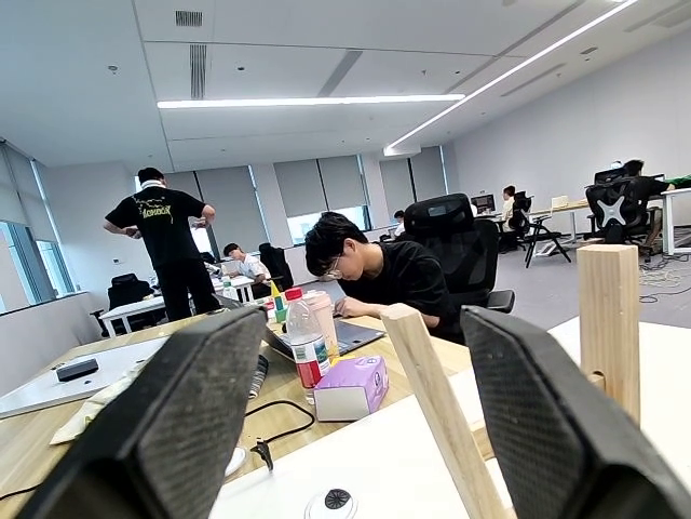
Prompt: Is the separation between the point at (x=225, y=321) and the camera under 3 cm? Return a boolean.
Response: false

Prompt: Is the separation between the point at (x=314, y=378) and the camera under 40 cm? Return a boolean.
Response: false

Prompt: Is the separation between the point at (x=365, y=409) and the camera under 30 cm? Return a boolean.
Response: false

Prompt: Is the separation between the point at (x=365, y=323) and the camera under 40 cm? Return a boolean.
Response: false

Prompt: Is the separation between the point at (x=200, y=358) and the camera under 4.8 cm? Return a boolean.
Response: false

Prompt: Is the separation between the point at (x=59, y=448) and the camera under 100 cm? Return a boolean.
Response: true

